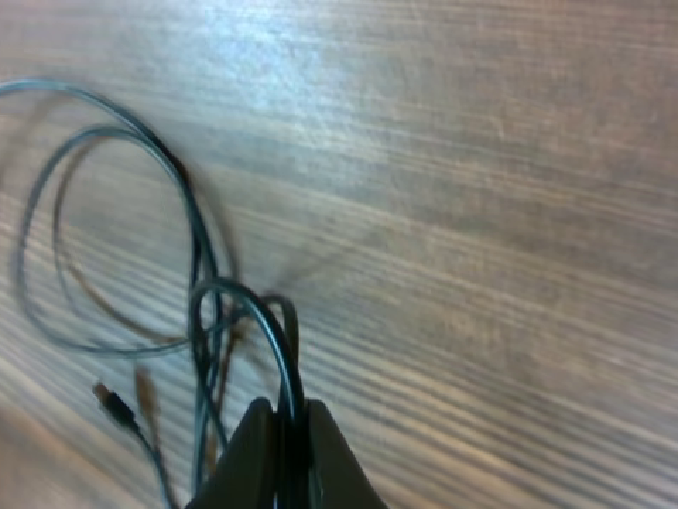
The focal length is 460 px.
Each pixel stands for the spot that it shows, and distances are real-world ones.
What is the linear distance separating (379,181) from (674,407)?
98 millimetres

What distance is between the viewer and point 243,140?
0.165 m

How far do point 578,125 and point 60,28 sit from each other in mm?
213

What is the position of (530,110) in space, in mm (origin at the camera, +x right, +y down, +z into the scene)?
(51, -39, 130)

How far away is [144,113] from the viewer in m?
0.182

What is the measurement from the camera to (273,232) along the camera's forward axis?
0.165m

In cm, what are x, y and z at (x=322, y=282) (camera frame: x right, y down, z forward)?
(-0.6, 0.9, 15.9)

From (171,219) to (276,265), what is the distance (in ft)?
0.171

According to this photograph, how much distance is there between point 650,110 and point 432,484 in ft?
0.404

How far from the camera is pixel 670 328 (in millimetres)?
124

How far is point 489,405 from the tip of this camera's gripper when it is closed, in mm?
74

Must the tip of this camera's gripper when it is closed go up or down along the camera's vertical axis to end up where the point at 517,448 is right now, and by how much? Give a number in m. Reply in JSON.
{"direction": "down", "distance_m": 0.023}

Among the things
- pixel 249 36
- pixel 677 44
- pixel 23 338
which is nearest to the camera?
pixel 677 44

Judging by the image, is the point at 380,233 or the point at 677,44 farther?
the point at 380,233

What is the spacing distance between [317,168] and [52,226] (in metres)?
0.146

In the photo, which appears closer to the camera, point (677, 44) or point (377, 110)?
point (677, 44)

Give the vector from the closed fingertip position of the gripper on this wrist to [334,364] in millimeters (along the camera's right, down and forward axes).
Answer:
(8, 4, 67)

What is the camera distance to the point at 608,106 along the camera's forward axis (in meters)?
0.123

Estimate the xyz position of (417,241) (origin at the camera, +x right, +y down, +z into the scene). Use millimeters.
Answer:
(24, -4, 145)

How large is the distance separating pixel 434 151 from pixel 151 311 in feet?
0.438

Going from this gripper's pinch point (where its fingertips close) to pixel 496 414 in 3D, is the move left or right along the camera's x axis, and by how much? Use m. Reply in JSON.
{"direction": "right", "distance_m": 0.057}

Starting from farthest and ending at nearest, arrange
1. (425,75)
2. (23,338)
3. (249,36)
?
(23,338) > (249,36) > (425,75)

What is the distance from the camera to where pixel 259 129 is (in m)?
0.162

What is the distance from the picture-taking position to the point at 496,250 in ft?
0.450

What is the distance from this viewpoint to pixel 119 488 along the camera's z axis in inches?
8.46

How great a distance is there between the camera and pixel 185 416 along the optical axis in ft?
0.629
